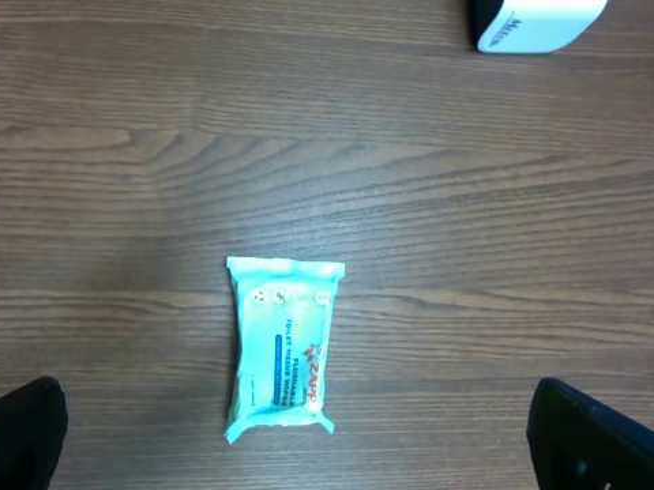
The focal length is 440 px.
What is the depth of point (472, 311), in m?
0.365
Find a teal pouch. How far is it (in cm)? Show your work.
Pixel: (282, 287)
Edge pixels: (283, 424), (286, 260)
Size in the image = √((286 - 283)² + (424 - 260)²) = 164 px
Physical size ≈ 11.9 cm
Depth = focal length · physical size / size in the image = 440 · 11.9 / 164 = 31.9 cm
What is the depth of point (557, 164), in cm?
39.0
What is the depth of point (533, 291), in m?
0.375
